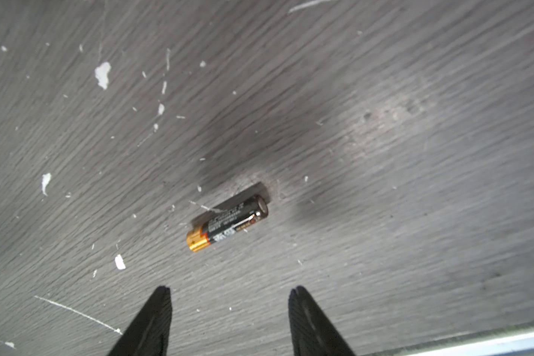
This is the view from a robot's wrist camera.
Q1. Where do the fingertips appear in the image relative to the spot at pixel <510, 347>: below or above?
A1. above

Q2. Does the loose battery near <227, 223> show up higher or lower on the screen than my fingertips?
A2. higher

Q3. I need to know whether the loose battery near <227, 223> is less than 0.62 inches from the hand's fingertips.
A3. nope

